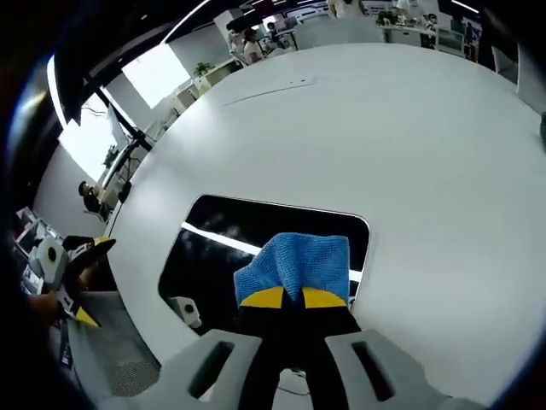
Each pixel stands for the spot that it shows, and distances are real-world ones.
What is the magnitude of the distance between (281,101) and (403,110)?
232mm

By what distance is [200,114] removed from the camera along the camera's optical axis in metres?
0.538

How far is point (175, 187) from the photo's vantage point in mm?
300

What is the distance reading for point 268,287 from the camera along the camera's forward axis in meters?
0.113

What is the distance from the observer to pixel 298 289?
10.1cm

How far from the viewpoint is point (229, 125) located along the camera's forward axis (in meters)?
0.343

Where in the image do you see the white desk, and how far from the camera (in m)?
(409,136), 0.168 m

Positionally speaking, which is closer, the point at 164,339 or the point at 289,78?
the point at 164,339

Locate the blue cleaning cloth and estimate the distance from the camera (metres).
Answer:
(299,266), 0.107 metres

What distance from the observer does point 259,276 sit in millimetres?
118

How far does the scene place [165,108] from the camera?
11.957 ft

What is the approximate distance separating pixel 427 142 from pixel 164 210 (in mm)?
420

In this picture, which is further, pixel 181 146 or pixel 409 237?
pixel 181 146

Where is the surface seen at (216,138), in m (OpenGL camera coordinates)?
(-0.137, 0.142, -0.335)

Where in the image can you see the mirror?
(256, 244)

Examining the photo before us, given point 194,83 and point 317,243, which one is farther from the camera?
point 194,83

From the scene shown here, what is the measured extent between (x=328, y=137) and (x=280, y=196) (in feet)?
0.339

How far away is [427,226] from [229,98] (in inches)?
23.54

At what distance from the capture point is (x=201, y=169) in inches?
11.39

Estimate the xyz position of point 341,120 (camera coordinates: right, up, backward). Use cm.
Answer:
(8.4, 12.4, -22.3)
